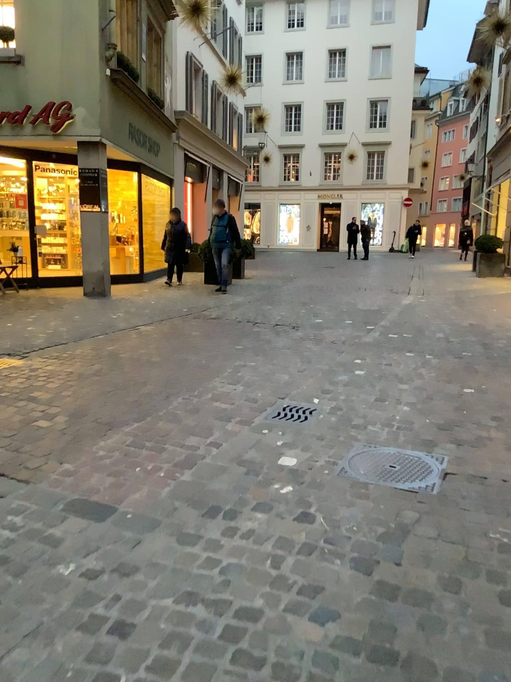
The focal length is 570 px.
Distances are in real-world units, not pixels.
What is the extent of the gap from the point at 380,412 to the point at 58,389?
2.36 m

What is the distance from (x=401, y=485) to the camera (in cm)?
279

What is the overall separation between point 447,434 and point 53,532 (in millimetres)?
2323

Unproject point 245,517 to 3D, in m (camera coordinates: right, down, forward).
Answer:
(-0.04, 0.80, 2.48)

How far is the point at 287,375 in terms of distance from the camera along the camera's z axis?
4781 mm

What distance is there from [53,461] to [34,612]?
1.23 m

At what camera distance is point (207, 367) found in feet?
16.2

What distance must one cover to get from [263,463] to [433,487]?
88 centimetres

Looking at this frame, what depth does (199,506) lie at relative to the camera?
2572mm

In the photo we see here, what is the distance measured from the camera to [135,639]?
1.72 meters

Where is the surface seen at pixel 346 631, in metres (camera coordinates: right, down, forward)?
(0.29, 0.93, 1.76)

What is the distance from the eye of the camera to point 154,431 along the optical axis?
3.46 meters

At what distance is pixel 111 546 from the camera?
88.3 inches

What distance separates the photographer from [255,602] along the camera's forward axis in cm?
189

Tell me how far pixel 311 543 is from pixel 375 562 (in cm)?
26

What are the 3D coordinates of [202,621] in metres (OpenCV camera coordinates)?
(-0.17, 0.91, 1.80)

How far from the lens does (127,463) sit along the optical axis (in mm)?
3000

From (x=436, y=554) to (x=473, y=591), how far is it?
236 millimetres
